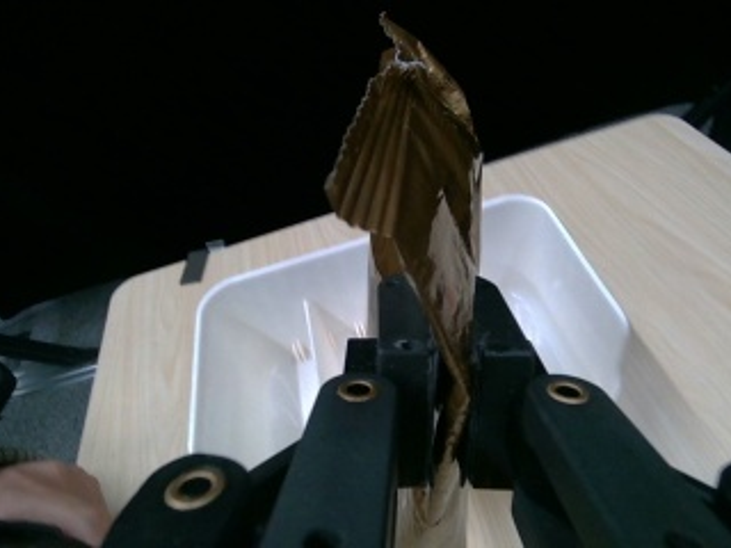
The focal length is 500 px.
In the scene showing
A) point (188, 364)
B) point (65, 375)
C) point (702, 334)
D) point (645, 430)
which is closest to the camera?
point (645, 430)

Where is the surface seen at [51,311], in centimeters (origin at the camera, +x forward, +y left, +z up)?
(145.5, 90.4, -10.8)

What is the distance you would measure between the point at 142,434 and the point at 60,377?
3.732 feet

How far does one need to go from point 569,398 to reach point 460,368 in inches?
0.71

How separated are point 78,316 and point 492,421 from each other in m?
1.583

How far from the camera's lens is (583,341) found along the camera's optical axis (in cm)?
30.6

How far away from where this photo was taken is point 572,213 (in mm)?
436

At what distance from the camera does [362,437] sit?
6.1 centimetres

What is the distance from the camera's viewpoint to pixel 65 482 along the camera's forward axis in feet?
0.958

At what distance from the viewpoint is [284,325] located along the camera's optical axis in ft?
1.206

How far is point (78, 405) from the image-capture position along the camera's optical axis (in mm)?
1273

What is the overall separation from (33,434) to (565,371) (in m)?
1.359

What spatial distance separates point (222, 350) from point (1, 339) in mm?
1231

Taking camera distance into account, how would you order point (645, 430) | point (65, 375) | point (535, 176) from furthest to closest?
point (65, 375) > point (535, 176) > point (645, 430)

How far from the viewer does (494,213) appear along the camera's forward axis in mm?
334

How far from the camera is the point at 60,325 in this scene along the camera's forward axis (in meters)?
1.412

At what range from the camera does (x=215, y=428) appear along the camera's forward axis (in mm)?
284

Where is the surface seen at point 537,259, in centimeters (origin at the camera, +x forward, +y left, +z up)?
(34.1, -12.0, 1.0)

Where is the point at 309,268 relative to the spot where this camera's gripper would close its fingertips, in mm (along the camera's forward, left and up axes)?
(223, 50, 10)

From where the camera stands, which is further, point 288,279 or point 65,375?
point 65,375

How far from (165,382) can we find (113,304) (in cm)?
12.8

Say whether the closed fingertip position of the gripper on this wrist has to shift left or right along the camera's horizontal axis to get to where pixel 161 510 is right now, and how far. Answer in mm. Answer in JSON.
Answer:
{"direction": "left", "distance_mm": 35}

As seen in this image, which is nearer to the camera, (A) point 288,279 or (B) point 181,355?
(A) point 288,279

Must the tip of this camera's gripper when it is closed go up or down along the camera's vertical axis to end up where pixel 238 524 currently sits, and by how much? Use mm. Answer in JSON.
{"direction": "down", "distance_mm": 21}

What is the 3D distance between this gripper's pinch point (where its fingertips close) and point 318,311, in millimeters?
251

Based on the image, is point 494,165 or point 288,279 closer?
point 288,279

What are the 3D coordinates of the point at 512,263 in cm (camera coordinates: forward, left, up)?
(36.4, -10.9, 0.8)
